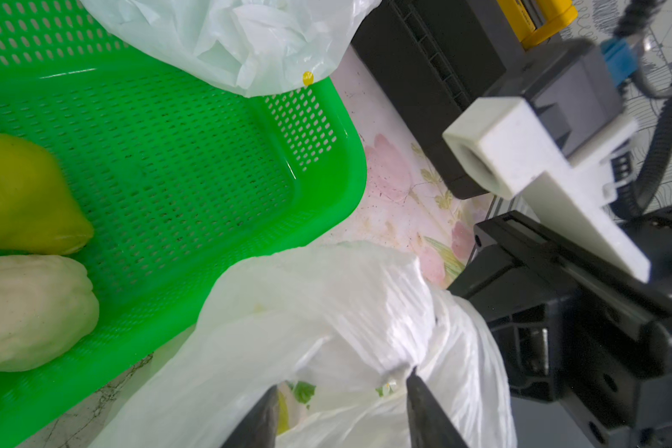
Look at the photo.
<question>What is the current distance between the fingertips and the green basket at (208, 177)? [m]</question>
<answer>Something like 0.273 m.</answer>
